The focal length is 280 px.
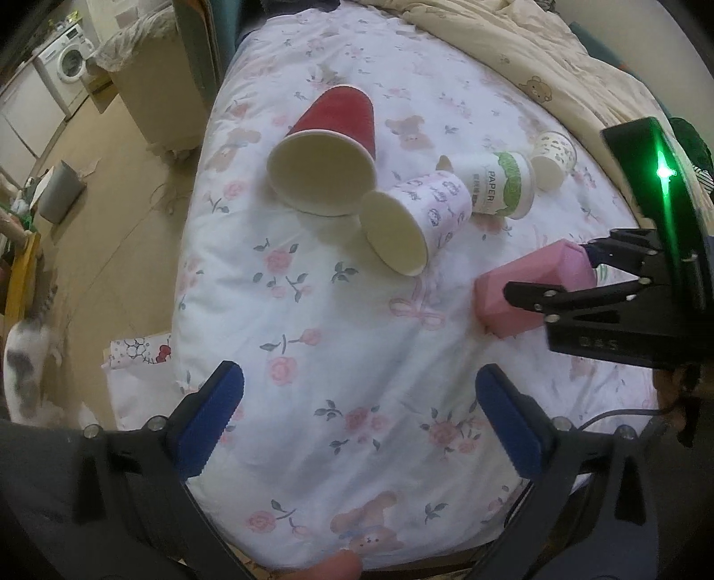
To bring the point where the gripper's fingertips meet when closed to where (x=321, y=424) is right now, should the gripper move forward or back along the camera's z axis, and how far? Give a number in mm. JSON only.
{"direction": "forward", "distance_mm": 35}

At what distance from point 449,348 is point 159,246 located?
877 mm

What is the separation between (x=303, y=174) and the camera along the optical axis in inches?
7.60

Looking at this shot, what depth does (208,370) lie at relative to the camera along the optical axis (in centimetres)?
15.8

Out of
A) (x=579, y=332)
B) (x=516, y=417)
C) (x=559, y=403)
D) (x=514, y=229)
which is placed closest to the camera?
(x=516, y=417)

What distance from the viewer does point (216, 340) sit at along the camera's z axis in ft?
0.559

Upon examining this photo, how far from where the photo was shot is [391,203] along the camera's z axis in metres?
0.173

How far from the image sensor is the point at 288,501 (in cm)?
13.8

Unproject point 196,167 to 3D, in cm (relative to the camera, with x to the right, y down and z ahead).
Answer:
(-56.8, -41.4, 77.3)

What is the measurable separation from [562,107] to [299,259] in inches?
21.14

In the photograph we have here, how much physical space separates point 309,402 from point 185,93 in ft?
2.535

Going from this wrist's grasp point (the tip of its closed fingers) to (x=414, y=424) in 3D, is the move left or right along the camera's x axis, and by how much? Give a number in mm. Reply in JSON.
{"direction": "right", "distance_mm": 41}

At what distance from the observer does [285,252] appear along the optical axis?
0.213 metres

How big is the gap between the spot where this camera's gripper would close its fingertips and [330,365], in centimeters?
5.9

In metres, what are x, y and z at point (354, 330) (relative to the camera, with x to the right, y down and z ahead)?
(-0.003, 0.032, 0.198)

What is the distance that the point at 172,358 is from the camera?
0.171 metres

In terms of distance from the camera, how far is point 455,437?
0.181 metres

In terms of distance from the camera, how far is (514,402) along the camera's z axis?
77mm

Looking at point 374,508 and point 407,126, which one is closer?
point 374,508

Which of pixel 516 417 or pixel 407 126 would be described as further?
pixel 407 126

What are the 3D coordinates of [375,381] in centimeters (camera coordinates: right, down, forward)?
(1.1, 6.7, 18.7)

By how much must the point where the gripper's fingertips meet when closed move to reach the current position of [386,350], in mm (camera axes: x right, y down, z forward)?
(20, 12, 67)

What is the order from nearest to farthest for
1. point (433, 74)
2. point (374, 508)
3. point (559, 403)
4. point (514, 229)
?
point (374, 508), point (559, 403), point (514, 229), point (433, 74)

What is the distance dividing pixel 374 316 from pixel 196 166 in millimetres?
926

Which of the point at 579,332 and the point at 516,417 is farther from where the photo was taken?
the point at 579,332

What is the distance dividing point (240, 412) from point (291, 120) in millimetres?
277

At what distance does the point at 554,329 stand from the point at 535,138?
392 mm
